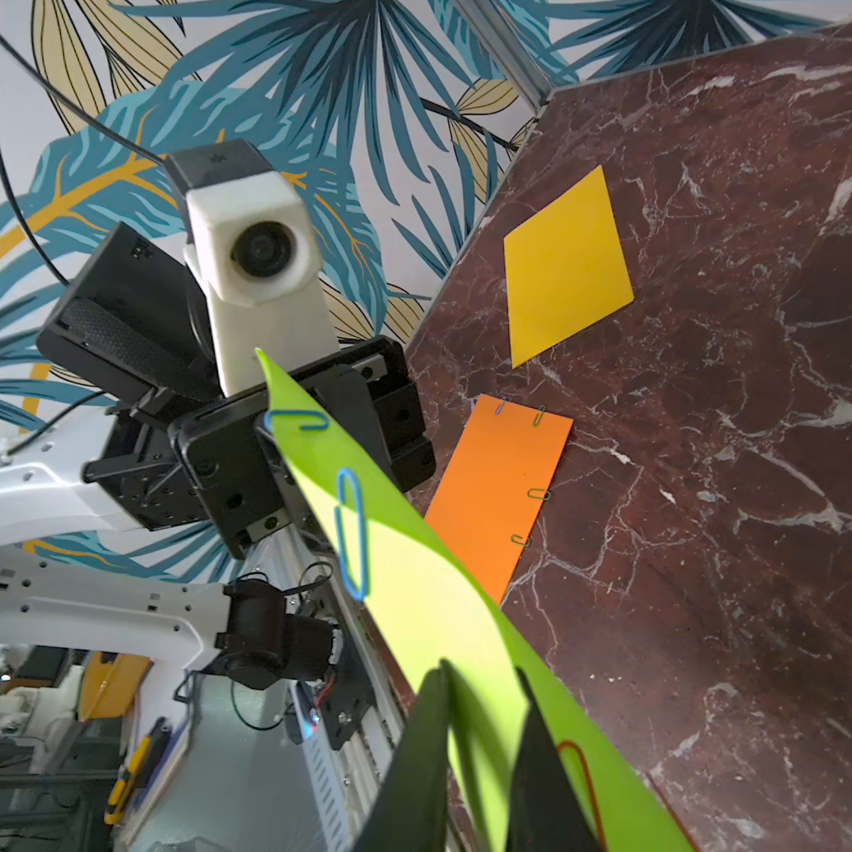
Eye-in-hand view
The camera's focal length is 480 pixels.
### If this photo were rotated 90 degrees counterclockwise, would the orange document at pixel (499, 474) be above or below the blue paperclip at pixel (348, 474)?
above

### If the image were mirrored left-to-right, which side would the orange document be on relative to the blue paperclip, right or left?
left

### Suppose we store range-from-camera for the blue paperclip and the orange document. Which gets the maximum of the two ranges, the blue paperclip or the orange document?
the orange document

